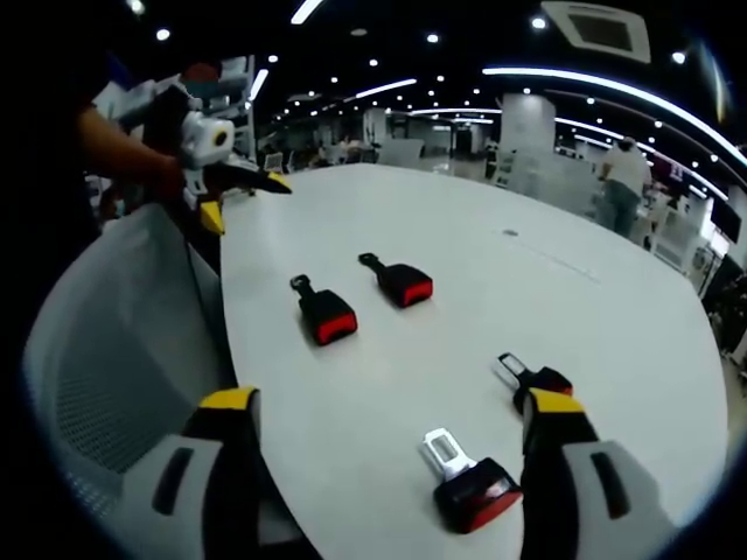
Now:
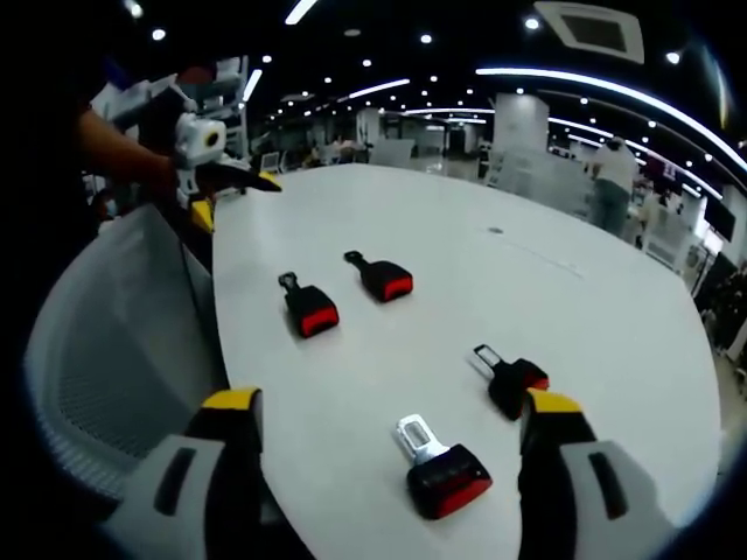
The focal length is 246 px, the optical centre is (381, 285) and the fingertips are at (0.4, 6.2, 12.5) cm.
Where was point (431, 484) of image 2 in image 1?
[460, 499]
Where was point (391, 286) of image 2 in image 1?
[410, 290]
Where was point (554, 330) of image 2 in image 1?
[573, 335]
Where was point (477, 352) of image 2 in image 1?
[502, 361]
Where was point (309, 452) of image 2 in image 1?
[329, 466]
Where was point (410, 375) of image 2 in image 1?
[433, 385]
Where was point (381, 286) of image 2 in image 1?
[399, 290]
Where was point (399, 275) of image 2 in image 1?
[418, 279]
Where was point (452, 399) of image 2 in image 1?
[477, 410]
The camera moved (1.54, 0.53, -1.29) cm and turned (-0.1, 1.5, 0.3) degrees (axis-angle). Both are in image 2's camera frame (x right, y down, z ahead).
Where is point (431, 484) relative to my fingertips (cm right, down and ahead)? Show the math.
Match in image 1: (460, 499)
Lens distortion: too large to triangulate
Estimated depth ≈ 11.6 cm
Right of the camera ≈ 3.2 cm
Down from the camera ≈ 12.6 cm
Offset = (right, down, depth) - fingertips = (3.2, 12.6, 11.6) - (0.4, 6.2, 12.5) = (2.8, 6.4, -0.9) cm
Would closing now pinch that exact spot? no
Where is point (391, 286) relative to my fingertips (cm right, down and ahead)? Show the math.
Match in image 1: (410, 290)
Lens distortion: small
Without the rotation = (410, 290) rotated by (0.1, -1.5, -0.3) degrees = (404, 289)
Shift in x = 404 - 391 = 13 px
Pixels from centre = 404 - 381 = 23 px
Depth = (focal length · move right - pixels from centre · move ahead) / shift = (246 · 1.54 - 23 · (-1.29)) / 13 = (378.84 - (-29.67)) / 13 = 408.51 / 13 = 31.4 cm
Right of the camera = (x - centre x) · depth / focal length = (391 - 381) · 31.4 / 246 = 1.3 cm
Down from the camera = (y - centre y) · depth / focal length = (286 - 285) · 31.4 / 246 = 0.1 cm
Offset = (right, down, depth) - fingertips = (1.3, 0.1, 31.4) - (0.4, 6.2, 12.5) = (0.9, -6.1, 18.9) cm
Would closing now pinch that exact spot? no
